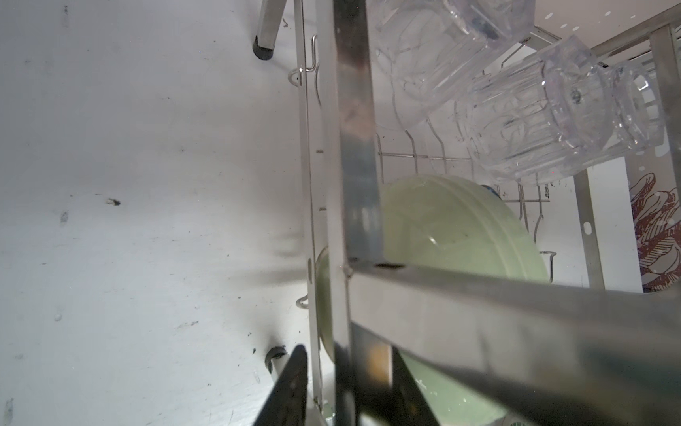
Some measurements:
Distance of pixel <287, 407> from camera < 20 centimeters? Yes
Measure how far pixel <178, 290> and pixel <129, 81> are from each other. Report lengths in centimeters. About 13.3 centimeters
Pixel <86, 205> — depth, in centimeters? About 16.2 centimeters
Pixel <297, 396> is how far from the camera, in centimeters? About 7.5 centimeters
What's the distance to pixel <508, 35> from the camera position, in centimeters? About 13.2 centimeters
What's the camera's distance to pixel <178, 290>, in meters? About 0.180 meters
